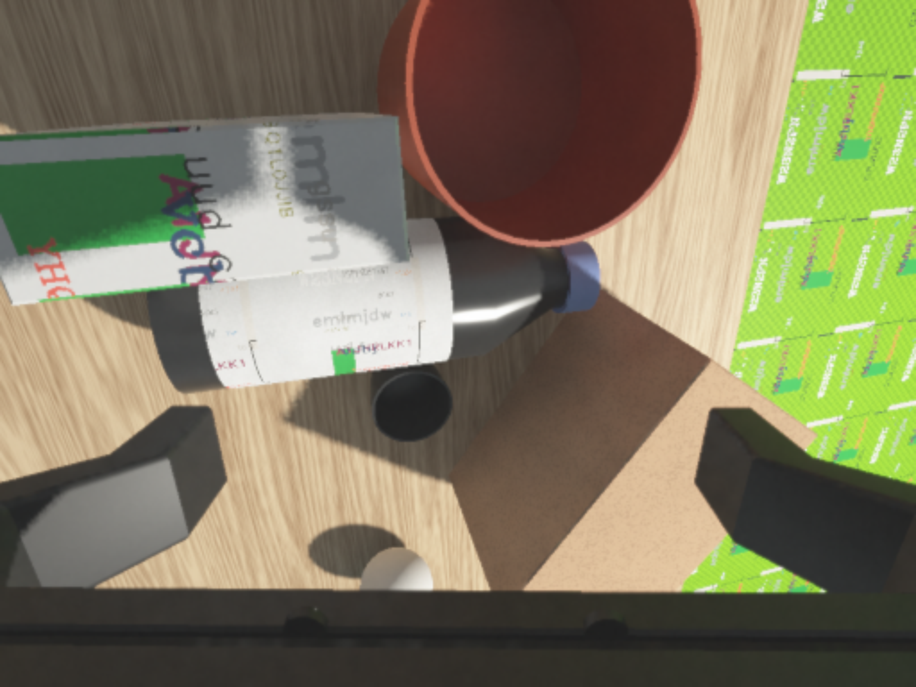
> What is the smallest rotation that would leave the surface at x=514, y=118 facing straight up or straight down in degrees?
Approx. 0°
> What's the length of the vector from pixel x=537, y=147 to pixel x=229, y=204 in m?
Approx. 0.15 metres
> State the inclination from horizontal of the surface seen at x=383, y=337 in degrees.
Approx. 12°
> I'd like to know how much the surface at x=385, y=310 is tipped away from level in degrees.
Approx. 9°
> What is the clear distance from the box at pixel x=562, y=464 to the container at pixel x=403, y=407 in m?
Approx. 0.04 metres
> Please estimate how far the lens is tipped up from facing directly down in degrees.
Approx. 28°
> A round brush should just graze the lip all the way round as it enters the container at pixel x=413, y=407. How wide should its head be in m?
Approx. 0.03 metres
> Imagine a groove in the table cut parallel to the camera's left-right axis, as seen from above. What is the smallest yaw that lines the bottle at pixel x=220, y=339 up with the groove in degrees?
Approx. 1°
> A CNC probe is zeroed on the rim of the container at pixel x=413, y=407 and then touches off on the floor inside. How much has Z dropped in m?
Approx. 0.02 metres
